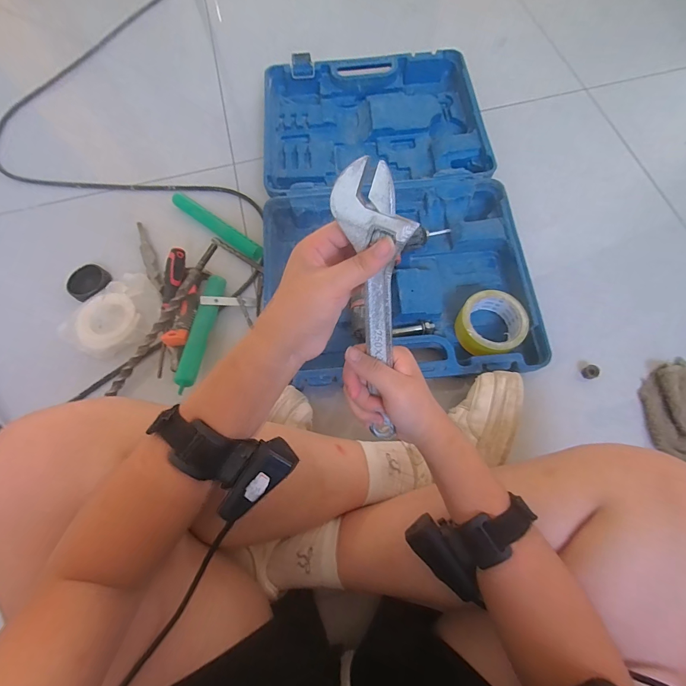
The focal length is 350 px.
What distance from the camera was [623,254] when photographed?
597 millimetres

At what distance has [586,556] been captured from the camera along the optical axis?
0.304m

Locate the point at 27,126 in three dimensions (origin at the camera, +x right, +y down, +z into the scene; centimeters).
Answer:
(-76.2, -52.3, 84.5)

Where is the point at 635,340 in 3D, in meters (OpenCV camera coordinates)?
(0.474, -0.003, 0.568)

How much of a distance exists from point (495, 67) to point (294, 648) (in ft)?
3.927

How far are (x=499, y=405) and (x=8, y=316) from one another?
0.838 m

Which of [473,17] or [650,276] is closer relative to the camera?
[650,276]

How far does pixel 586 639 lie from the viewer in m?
0.248

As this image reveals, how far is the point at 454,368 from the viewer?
1.711 ft

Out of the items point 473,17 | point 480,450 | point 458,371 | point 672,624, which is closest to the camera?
point 672,624

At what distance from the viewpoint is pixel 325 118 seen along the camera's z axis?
0.739m

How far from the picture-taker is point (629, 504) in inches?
11.77

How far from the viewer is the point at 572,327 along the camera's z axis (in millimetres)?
594

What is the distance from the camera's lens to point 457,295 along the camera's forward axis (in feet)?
2.028

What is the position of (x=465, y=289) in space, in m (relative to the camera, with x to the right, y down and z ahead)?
(0.217, -0.095, 0.622)

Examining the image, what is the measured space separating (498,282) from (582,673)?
0.523 meters

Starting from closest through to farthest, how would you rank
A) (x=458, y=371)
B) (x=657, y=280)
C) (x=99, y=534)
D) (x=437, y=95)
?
(x=99, y=534)
(x=458, y=371)
(x=657, y=280)
(x=437, y=95)

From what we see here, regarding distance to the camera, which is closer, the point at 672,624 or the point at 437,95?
the point at 672,624

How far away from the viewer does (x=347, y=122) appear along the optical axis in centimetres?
77.9

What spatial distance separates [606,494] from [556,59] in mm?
1055

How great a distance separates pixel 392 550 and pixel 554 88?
3.375ft

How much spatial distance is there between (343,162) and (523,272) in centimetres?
42.0

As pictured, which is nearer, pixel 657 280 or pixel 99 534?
pixel 99 534
